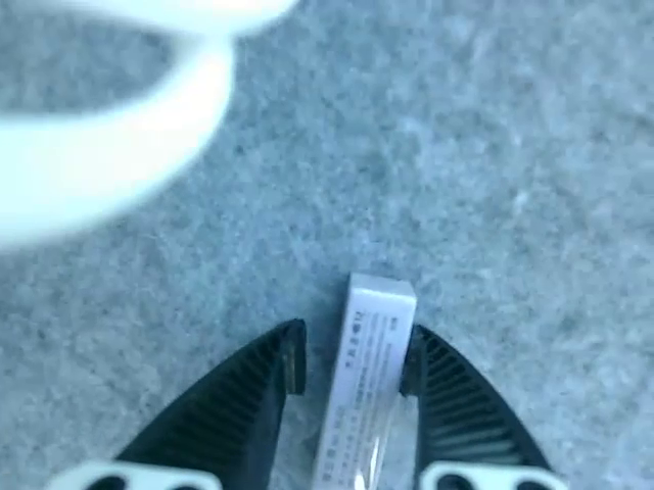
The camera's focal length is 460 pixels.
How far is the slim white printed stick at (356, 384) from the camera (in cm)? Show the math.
Physical size: about 1.6 cm
Opposite edges: (332, 380), (399, 393)
Size in the image = sqrt((399 - 332)^2 + (393 - 380)^2) = 68 px
Distance = focal length * physical size / size in the image = 460 * 1.6 / 68 = 10.8 cm
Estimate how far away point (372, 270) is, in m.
0.118
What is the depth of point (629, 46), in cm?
10.8
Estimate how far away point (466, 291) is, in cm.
11.8
